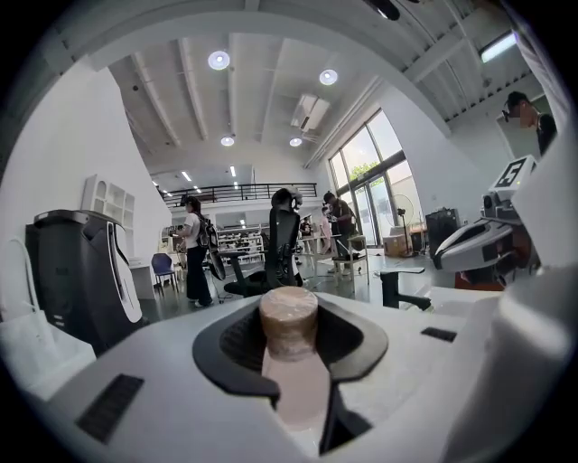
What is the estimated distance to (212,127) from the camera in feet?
15.75

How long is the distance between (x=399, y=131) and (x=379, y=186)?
75.93 inches

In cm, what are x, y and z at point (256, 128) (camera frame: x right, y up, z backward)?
(-152.2, 464.7, -537.0)

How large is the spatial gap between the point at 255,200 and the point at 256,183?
0.99 meters

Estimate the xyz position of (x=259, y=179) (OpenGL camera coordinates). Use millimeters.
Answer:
(-1430, 2428, -6341)

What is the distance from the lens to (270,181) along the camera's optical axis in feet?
21.21

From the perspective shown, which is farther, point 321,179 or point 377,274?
point 321,179

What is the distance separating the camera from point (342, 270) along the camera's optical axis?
7.911ft

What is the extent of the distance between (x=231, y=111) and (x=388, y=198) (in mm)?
6566

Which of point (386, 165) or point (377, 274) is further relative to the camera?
point (386, 165)

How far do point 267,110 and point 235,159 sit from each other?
106.77 inches

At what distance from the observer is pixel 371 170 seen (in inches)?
167.12

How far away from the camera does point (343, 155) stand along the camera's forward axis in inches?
217.12

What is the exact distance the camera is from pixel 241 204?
5.77 meters

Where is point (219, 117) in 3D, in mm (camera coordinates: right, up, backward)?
(-2893, 4704, -4374)

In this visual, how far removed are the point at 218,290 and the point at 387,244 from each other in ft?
13.69

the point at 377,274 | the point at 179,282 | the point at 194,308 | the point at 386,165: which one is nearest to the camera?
the point at 194,308

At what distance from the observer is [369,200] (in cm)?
463.8

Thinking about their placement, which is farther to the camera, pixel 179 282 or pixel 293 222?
pixel 179 282

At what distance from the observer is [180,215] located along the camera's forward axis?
4804mm

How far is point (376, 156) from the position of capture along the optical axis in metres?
3.98

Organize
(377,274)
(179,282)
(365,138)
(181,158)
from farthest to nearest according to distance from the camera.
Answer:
(181,158)
(365,138)
(179,282)
(377,274)

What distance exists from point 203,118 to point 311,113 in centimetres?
438.8
